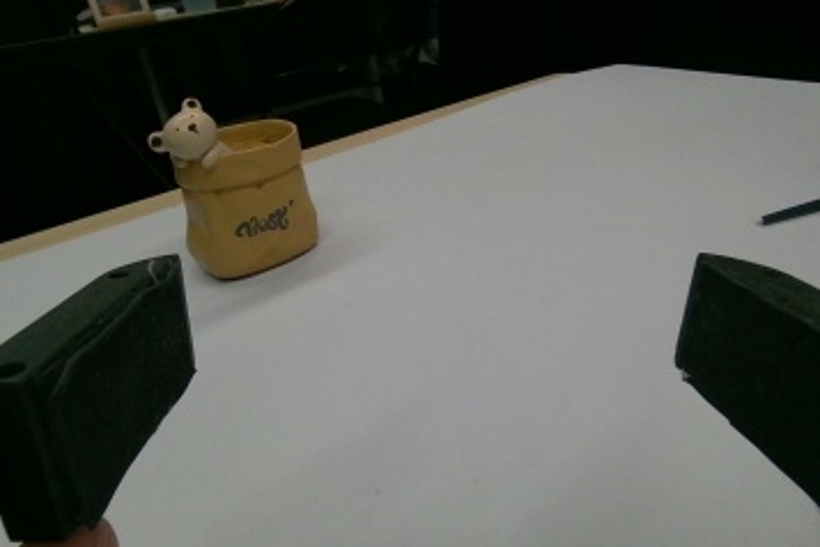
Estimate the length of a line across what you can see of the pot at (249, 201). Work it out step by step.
Real size ≈ 7.4 cm
Edge pixels: (185, 201), (303, 154)
Size in pixels = √((303 - 185)² + (201 - 154)²) = 127 px
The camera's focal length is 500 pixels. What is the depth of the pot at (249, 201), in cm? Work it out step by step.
Distance = focal length × real size / size in pixels = 500 × 7.4 / 127 = 29.1 cm
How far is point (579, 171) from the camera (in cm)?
39.1
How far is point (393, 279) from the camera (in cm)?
29.1
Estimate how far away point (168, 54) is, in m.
1.466
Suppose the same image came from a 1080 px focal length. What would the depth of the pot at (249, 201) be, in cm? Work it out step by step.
Distance = focal length × real size / size in pixels = 1080 × 7.4 / 127 = 62.9 cm
